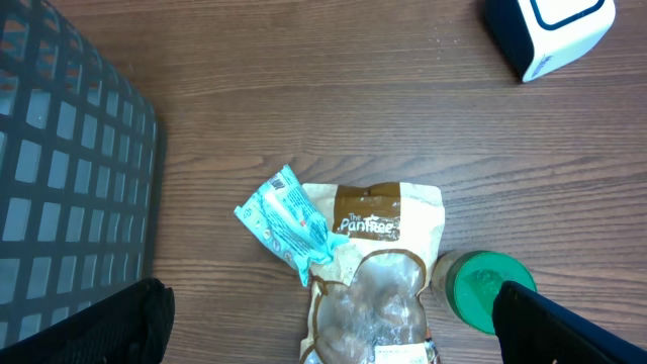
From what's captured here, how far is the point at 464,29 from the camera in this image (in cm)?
39.7

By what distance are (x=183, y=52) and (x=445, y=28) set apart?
13.17 inches

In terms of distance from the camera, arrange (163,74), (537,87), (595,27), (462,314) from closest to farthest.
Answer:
(462,314) → (595,27) → (537,87) → (163,74)

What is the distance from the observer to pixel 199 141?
401 mm

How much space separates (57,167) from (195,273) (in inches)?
7.48

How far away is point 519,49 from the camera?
1.149 feet

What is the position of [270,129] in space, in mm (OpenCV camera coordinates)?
(-65, -64, 395)

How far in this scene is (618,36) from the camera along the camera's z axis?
377mm

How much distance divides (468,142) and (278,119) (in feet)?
0.73

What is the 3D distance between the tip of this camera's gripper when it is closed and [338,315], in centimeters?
24.2

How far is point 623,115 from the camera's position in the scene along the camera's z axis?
1.179 ft

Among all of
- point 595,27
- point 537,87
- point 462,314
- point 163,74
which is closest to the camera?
point 462,314

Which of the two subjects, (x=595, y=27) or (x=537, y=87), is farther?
(x=537, y=87)

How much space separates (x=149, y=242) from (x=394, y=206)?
0.27 m

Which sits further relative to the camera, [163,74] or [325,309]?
[163,74]

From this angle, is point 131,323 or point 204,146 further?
point 204,146

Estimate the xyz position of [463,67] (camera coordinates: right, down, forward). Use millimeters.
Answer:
(165, -137, 388)

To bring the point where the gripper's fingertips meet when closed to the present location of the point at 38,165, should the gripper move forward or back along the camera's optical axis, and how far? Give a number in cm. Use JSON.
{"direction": "forward", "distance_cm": 11.3}

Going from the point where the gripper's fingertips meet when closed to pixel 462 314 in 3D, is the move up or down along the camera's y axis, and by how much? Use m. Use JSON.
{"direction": "down", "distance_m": 0.072}

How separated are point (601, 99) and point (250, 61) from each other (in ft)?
1.35

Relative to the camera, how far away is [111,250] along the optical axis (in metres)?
0.28

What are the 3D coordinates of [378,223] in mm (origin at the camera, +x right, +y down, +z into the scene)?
(55, 42, 334)

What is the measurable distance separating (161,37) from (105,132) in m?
0.22

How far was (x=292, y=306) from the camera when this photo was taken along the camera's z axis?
1.162 ft

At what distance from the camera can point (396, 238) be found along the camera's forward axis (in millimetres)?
331

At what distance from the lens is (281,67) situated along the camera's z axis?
41.0 centimetres

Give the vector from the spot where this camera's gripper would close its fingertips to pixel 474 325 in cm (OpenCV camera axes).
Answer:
(12.0, 7.9, 16.2)
